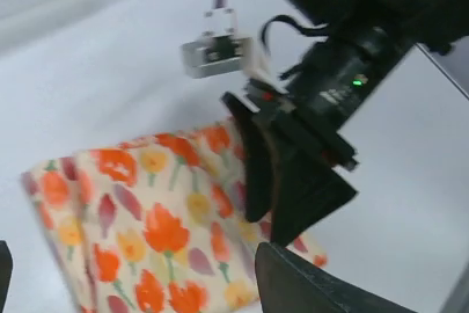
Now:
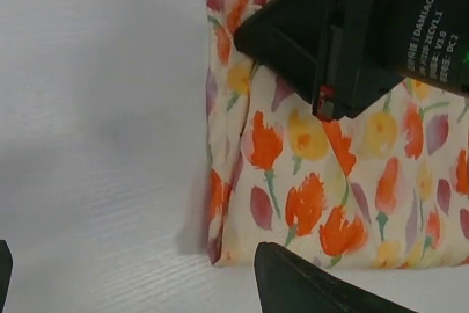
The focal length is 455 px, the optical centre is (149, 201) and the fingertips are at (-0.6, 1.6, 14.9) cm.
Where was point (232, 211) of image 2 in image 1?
out of view
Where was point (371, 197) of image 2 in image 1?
[210, 254]
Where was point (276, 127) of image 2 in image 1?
[110, 248]
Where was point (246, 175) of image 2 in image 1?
[101, 292]
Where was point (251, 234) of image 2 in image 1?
out of view
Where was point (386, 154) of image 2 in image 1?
[207, 221]
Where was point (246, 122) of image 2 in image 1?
[88, 256]
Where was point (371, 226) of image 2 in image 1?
[213, 278]
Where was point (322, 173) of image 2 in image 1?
[149, 266]
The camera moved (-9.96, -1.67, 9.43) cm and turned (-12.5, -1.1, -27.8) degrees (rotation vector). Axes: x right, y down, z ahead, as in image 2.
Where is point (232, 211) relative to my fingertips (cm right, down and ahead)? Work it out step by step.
Match in image 1: out of view, so can't triangulate
Depth by eye ≈ 26.8 cm
Right of the camera = (x - centre x) · depth / focal length = (232 - 149) · 26.8 / 455 = 4.9 cm
Down from the camera = (y - centre y) · depth / focal length = (211 - 201) · 26.8 / 455 = 0.6 cm
From the fingertips = (right, down, depth) - fingertips = (4.9, 0.6, 26.8) - (-0.6, 1.6, 14.9) = (5.5, -1.0, 11.9) cm
Between the fingers? no
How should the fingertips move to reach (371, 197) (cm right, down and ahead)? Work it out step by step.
Match in image 1: (210, 254)
Lens distortion: small
With the camera's turn undone = (210, 254) rotated by (12.5, 1.1, 27.8) degrees = (210, 183)
Disparity in x = 210 - 371 = -161 px
Pixels from centre = 210 - 149 = 61 px
Depth = (focal length · move right - pixels from centre · move ahead) / disparity = (455 · (-9.96) - 61 · 9.43) / (-161) = (-4531.8 - 575.23) / (-161) = -5107.03 / (-161) = 31.7 cm
Right of the camera = (x - centre x) · depth / focal length = (371 - 149) · 31.7 / 455 = 15.5 cm
Down from the camera = (y - centre y) · depth / focal length = (197 - 201) · 31.7 / 455 = -0.3 cm
From the fingertips = (right, down, depth) - fingertips = (15.5, -0.3, 31.7) - (-0.6, 1.6, 14.9) = (16.1, -1.9, 16.8) cm
Between the fingers? no
